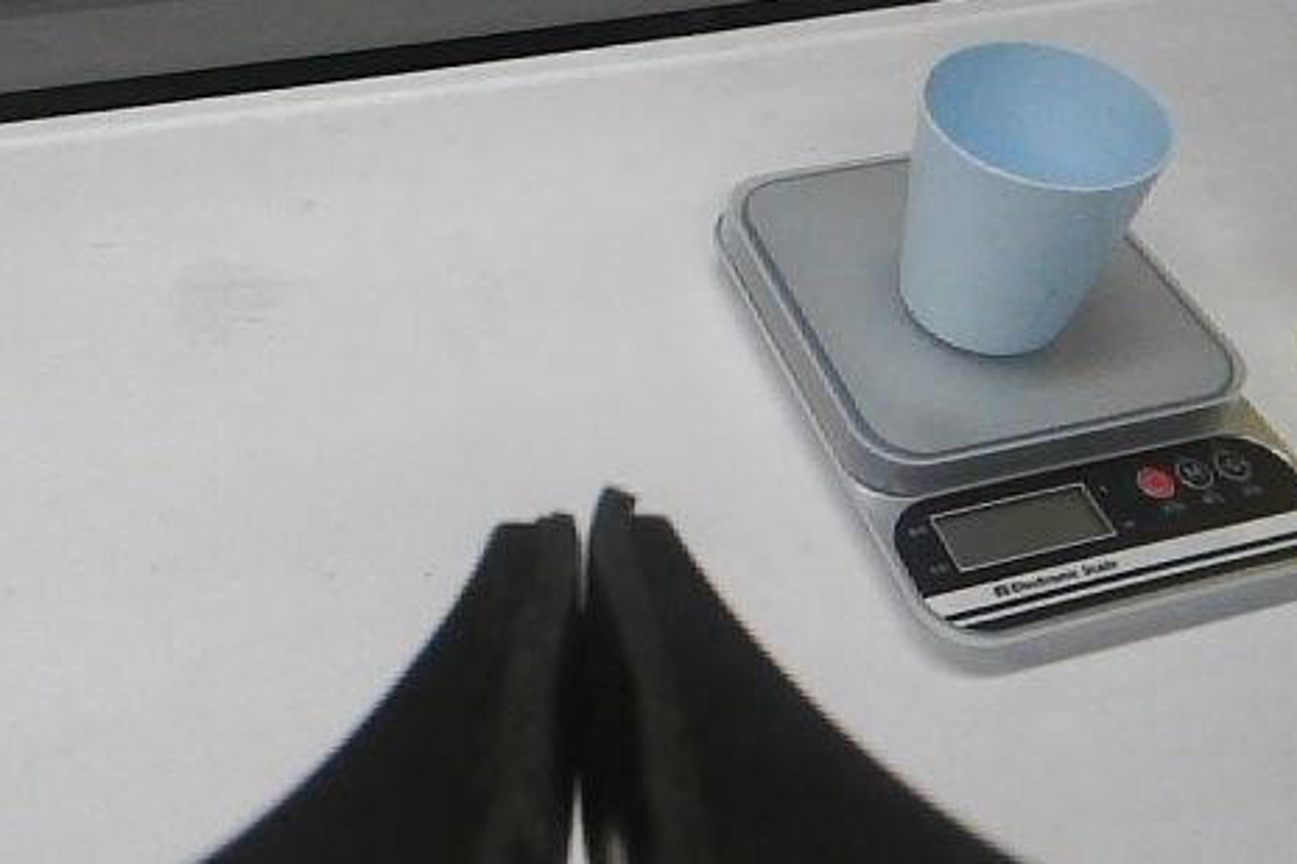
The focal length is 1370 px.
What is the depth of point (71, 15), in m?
0.579
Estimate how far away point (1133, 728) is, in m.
0.400
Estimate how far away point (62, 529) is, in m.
0.440
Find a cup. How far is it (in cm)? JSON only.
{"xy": [1044, 144], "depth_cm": 45.9}
